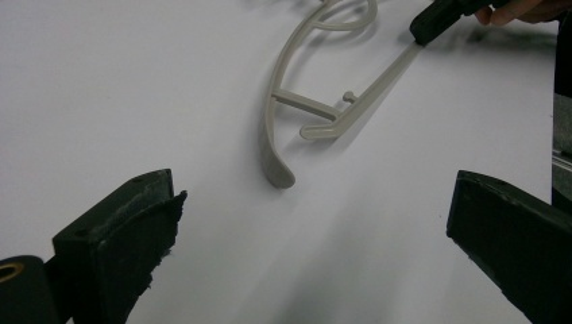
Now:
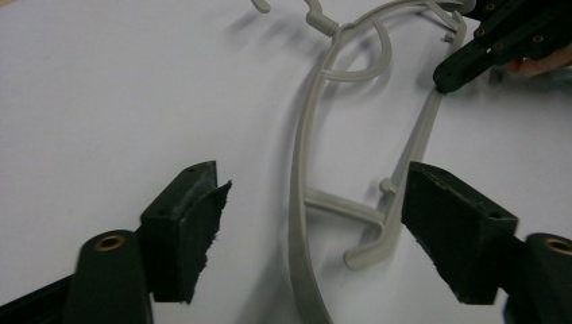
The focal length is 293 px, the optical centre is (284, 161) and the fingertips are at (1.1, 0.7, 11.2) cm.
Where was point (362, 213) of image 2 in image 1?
[321, 108]
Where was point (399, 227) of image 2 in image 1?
[353, 122]
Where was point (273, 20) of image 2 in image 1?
out of view
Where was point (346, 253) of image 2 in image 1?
[301, 128]
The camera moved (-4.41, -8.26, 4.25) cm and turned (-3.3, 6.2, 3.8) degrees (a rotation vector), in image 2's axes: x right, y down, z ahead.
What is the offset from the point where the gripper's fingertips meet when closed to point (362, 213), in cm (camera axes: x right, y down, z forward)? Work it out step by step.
In image 1: (321, 108)
Lens distortion: small
Without the rotation = (321, 108) rotated by (3.3, -6.2, -3.8) degrees = (285, 90)
Parallax in y = 90 - 213 = -123 px
Pixels from centre = 90 - 161 = -71 px
Depth = (focal length × move down - pixels from centre × move ahead) / parallax = (293 × (-8.26) - (-71) × 4.25) / (-123) = (-2420.18 - (-301.75)) / (-123) = -2118.43 / (-123) = 17.2 cm
Right of the camera = (x - centre x) × depth / focal length = (362 - 284) × 17.2 / 293 = 4.6 cm
Down from the camera = (y - centre y) × depth / focal length = (213 - 161) × 17.2 / 293 = 3.1 cm
Offset = (right, down, depth) - fingertips = (4.6, 3.1, 17.2) - (1.1, 0.7, 11.2) = (3.5, 2.4, 6.0) cm
Between the fingers? no
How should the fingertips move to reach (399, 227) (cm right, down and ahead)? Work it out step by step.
In image 1: (353, 122)
Lens distortion: small
Without the rotation = (353, 122) rotated by (3.3, -6.2, -3.8) degrees = (318, 102)
Parallax in y = 102 - 227 = -125 px
Pixels from centre = 102 - 161 = -59 px
Depth = (focal length × move down - pixels from centre × move ahead) / parallax = (293 × (-8.26) - (-59) × 4.25) / (-125) = (-2420.18 - (-250.75)) / (-125) = -2169.43 / (-125) = 17.4 cm
Right of the camera = (x - centre x) × depth / focal length = (399 - 284) × 17.4 / 293 = 6.8 cm
Down from the camera = (y - centre y) × depth / focal length = (227 - 161) × 17.4 / 293 = 3.9 cm
Offset = (right, down, depth) - fingertips = (6.8, 3.9, 17.4) - (1.1, 0.7, 11.2) = (5.7, 3.2, 6.2) cm
Between the fingers? no
